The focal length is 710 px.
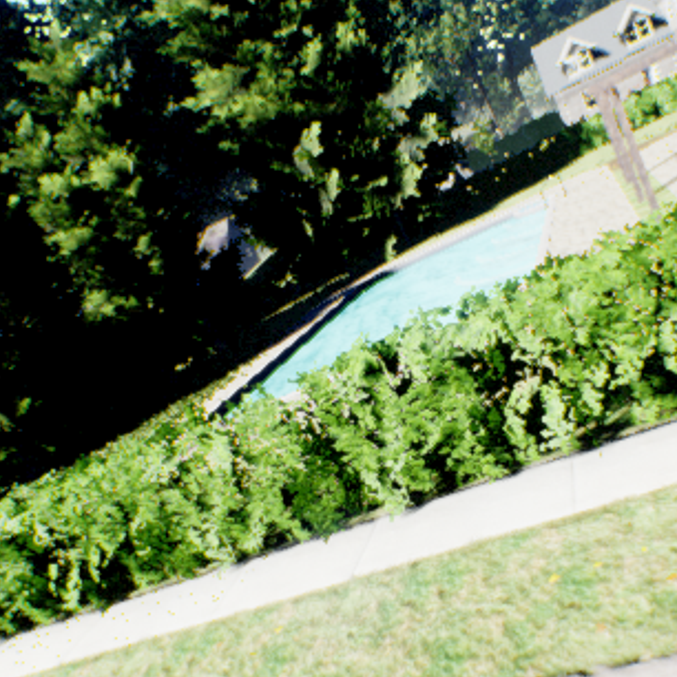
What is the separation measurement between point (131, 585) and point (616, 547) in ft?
23.1

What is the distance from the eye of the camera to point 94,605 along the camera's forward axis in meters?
9.52

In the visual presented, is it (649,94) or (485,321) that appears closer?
(485,321)

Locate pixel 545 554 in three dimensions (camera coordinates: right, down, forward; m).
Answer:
(1.66, 1.73, 5.34)

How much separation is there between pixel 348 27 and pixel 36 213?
18.3m

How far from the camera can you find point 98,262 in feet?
106

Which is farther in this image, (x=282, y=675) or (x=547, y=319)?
(x=547, y=319)

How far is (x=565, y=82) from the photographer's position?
202 feet

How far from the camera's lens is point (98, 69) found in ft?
186

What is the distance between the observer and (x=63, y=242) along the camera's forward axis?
1248 inches

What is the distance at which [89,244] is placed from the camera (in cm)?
3127

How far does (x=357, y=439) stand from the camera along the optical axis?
23.9 ft

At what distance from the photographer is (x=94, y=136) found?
3617cm

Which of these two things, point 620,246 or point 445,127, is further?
point 445,127

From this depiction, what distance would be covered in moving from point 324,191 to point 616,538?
117 ft

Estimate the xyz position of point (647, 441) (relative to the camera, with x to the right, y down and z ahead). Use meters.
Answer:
(2.88, 0.97, 6.27)

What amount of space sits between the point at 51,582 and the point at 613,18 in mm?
66932

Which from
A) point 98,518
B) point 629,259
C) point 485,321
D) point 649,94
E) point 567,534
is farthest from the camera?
point 649,94

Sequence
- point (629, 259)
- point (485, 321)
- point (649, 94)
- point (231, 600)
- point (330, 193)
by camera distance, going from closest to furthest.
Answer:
point (629, 259) → point (485, 321) → point (231, 600) → point (330, 193) → point (649, 94)

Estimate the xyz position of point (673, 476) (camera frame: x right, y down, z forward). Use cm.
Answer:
(277, 114, 549)

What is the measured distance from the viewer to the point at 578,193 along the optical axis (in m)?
27.6

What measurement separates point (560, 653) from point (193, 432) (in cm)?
500

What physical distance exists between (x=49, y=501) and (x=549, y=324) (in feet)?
21.3
